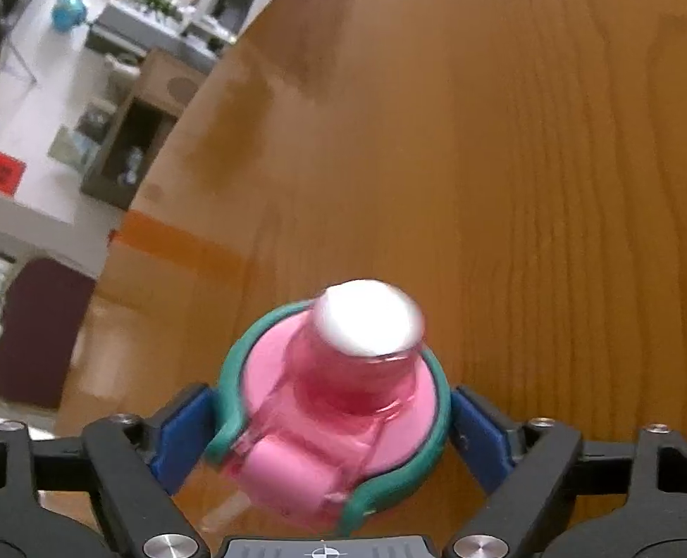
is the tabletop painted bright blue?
no, it's brown wood
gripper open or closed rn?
closed on an object
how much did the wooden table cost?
Can't tell the table's price from a photo.
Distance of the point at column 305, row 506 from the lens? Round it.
11 cm.
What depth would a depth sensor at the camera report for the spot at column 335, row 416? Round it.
11 cm.
